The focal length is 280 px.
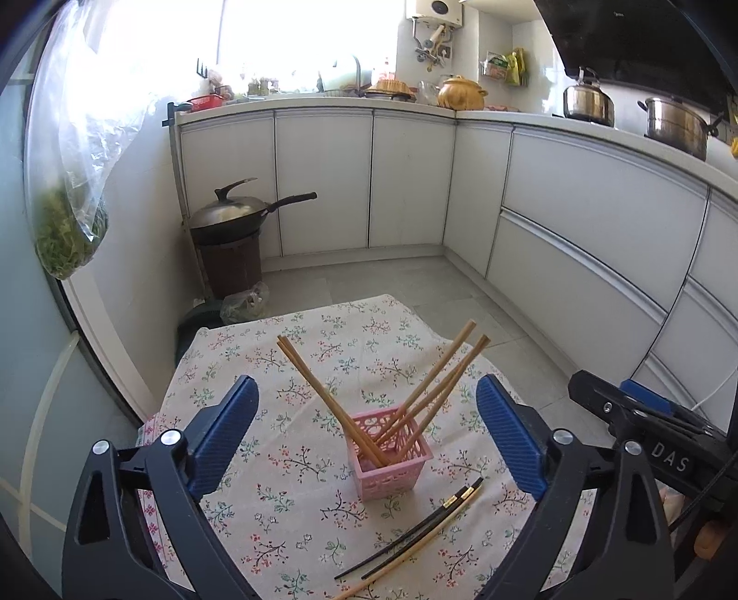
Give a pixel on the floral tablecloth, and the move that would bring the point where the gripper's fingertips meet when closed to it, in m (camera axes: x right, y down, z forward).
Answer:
(286,508), offset (-0.100, 0.216, 0.138)

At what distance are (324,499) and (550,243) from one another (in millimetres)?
902

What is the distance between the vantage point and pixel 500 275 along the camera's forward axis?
1.043 m

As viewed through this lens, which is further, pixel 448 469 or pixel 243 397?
pixel 448 469

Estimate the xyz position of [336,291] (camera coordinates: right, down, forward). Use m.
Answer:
(-0.135, -0.041, 1.185)

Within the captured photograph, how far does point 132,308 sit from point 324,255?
902mm

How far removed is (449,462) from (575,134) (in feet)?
2.876

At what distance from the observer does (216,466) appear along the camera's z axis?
7.0 centimetres

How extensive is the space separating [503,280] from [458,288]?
0.253 metres

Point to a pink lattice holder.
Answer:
(389, 454)

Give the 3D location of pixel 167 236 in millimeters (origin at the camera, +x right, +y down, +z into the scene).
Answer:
(-696, -225, 784)

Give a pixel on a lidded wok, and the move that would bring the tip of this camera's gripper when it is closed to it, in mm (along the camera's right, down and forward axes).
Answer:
(235, 214), offset (-422, -312, 676)

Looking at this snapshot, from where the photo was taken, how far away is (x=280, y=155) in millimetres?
992

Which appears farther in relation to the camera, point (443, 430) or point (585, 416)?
point (585, 416)

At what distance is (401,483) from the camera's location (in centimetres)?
27.8

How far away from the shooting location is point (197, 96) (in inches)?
36.80

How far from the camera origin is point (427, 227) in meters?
1.377

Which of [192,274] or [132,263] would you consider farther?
[192,274]

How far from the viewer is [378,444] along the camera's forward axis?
0.991 ft

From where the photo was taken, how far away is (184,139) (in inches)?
32.16
